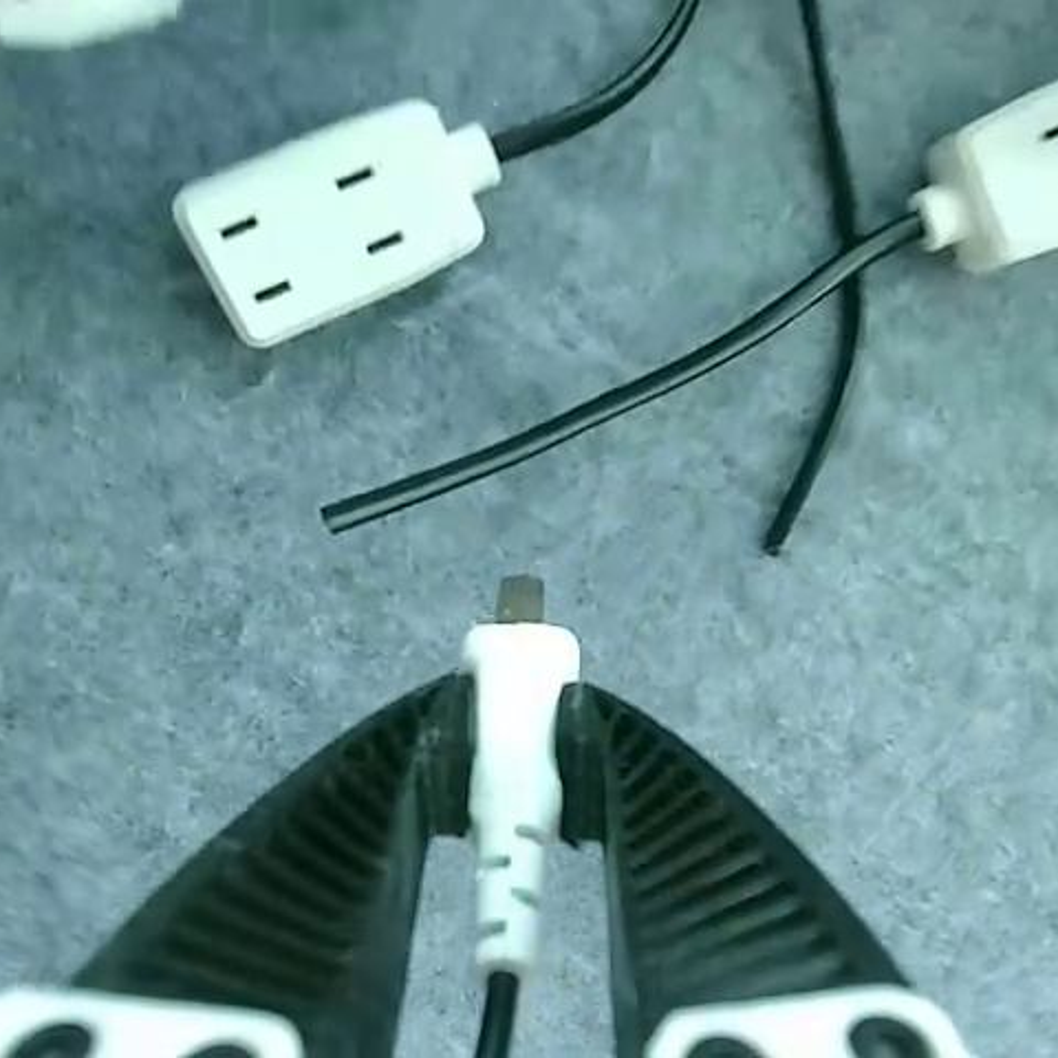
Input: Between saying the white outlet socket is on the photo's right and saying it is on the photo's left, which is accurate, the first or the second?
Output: the second
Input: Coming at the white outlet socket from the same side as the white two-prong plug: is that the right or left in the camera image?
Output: right
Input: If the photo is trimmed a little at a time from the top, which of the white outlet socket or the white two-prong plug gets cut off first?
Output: the white outlet socket
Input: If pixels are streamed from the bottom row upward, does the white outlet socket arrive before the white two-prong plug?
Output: no
